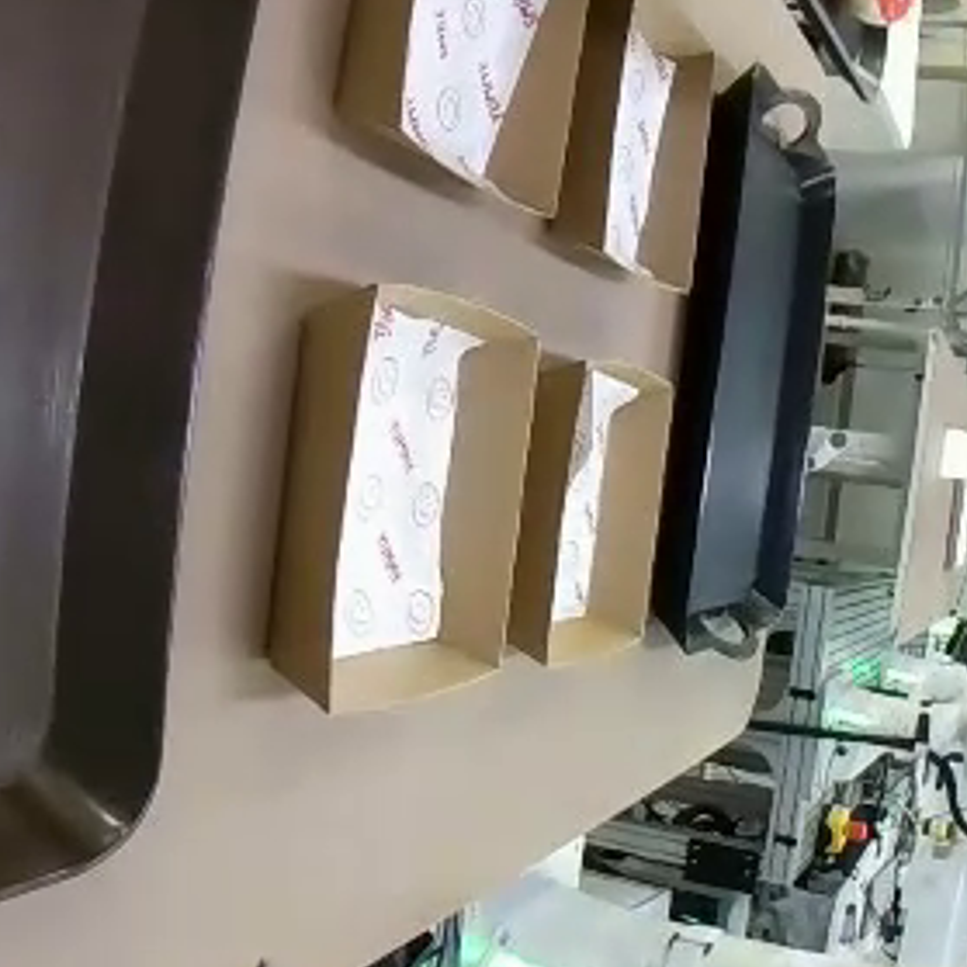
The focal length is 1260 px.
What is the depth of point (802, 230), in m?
1.00
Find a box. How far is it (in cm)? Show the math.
Position in the image: (480, 507)
Endpoints: (379, 710), (425, 293)
Span in pixels = sqrt((425 - 379)**2 + (710 - 293)**2) = 420 px
Actual span ~ 15.7 cm
Distance = focal length * actual span / span in pixels = 1260 * 15.7 / 420 = 47.1 cm
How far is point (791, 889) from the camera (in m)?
2.48
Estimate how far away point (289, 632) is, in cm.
40.6
